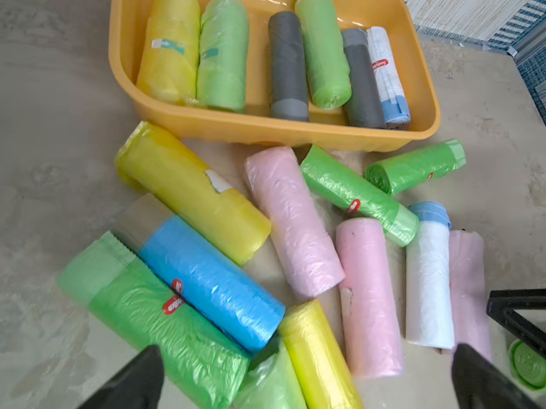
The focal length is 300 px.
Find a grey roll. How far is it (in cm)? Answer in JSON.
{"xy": [289, 87], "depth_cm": 31.6}
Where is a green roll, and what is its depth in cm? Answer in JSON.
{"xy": [107, 280], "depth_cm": 20.3}
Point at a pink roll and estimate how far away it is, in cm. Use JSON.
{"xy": [368, 309], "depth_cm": 26.7}
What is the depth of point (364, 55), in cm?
38.2
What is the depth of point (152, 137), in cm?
24.6
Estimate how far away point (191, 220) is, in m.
0.25
